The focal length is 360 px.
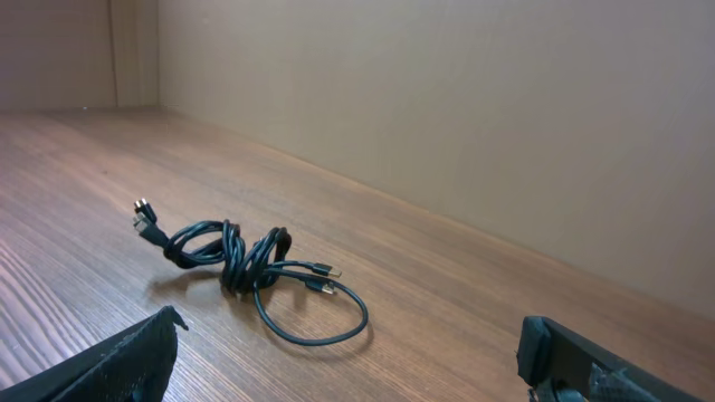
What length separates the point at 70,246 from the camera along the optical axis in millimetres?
396

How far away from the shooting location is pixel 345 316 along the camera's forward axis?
375 millimetres

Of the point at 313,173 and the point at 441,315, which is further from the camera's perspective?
the point at 313,173

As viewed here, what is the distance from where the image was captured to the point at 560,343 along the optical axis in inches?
3.21

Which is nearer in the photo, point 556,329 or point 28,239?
point 556,329

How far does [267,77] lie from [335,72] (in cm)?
17.8

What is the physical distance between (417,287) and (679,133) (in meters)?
0.393

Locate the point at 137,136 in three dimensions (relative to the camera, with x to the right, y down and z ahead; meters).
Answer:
(-0.443, -0.130, 0.738)

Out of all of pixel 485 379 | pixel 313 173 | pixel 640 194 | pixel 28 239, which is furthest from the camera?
pixel 313 173

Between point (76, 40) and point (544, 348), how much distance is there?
1033mm

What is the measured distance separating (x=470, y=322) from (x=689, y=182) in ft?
1.162

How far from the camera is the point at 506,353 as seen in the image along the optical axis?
36.6 centimetres

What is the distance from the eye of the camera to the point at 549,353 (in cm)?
8.5

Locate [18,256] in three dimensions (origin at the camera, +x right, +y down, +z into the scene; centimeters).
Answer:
(-34.4, 5.7, 36.7)

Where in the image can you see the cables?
(251, 262)

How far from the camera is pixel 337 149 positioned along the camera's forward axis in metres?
0.740

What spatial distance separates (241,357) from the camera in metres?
0.306

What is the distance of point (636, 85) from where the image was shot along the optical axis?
1.549ft
